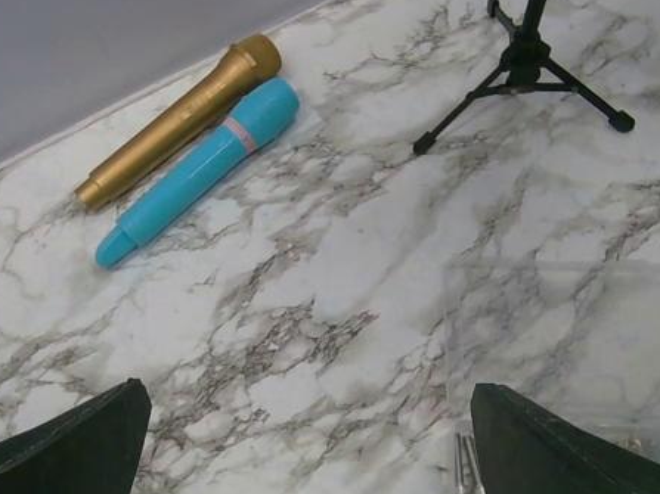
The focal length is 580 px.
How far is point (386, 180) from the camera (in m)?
0.535
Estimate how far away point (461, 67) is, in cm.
57.2
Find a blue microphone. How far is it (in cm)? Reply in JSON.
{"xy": [263, 114], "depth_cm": 52.1}
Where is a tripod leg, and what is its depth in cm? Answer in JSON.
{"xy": [620, 120], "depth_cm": 52.4}
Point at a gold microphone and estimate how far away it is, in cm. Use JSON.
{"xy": [250, 62], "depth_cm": 53.4}
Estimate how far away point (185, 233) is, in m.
0.530
